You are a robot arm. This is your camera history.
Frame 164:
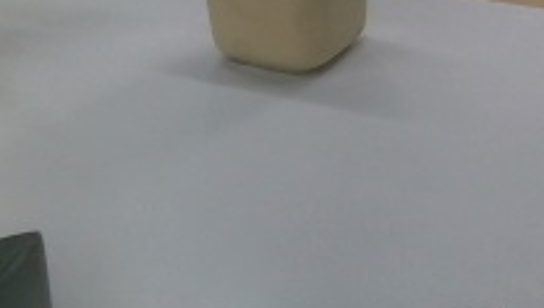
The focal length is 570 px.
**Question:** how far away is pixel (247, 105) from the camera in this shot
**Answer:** 32.3 cm

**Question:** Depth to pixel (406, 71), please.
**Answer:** 34.5 cm

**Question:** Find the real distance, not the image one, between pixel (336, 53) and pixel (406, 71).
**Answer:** 4.4 cm

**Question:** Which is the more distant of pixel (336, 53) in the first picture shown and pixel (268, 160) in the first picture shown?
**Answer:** Pixel (336, 53) in the first picture shown

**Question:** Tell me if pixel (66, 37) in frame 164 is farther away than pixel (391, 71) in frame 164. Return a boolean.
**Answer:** True

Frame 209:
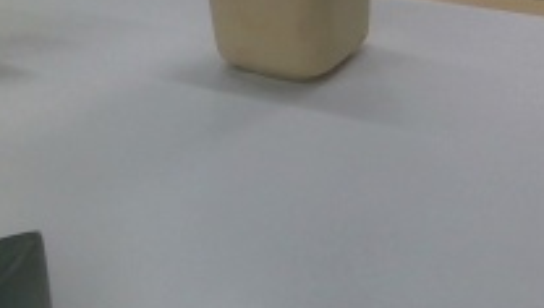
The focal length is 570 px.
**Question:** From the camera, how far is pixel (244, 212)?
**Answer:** 24.9 cm

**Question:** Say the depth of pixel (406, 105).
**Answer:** 32.0 cm

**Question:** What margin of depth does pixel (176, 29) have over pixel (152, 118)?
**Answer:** 11.6 cm

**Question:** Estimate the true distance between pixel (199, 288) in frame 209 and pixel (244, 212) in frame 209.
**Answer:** 4.7 cm

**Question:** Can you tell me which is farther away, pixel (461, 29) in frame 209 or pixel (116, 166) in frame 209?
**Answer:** Pixel (461, 29) in frame 209

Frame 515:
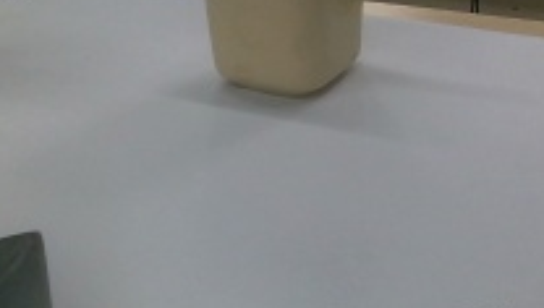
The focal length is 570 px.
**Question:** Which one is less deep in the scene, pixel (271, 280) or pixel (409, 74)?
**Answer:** Pixel (271, 280)

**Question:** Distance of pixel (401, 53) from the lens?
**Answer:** 41.7 cm

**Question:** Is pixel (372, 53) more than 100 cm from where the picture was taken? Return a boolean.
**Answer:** False

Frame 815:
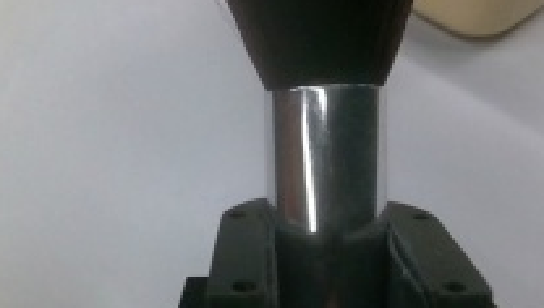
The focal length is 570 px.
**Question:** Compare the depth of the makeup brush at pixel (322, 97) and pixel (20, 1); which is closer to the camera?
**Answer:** The makeup brush at pixel (322, 97)

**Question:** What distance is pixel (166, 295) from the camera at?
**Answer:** 19.1 cm

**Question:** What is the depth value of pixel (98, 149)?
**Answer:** 23.9 cm

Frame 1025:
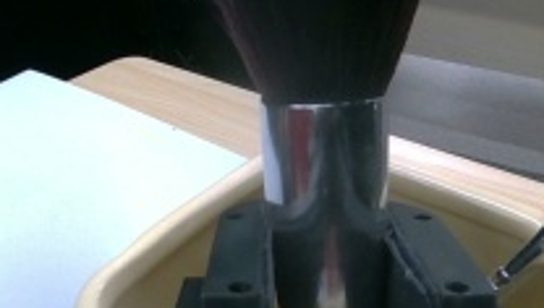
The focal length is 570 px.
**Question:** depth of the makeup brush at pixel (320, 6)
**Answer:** 7.4 cm

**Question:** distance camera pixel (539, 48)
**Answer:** 127.7 cm

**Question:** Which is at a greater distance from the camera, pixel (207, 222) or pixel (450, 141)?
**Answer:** Pixel (450, 141)

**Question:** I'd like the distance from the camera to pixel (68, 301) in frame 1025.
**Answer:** 25.9 cm

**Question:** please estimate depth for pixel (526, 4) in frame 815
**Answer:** 25.7 cm

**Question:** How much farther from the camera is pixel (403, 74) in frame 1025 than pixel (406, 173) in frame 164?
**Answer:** 128.0 cm

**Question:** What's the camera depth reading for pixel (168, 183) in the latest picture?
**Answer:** 33.2 cm

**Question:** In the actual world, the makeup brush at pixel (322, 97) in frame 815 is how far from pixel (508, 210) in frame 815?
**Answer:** 14.5 cm

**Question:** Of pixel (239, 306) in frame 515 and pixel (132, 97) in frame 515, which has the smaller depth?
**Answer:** Pixel (239, 306) in frame 515

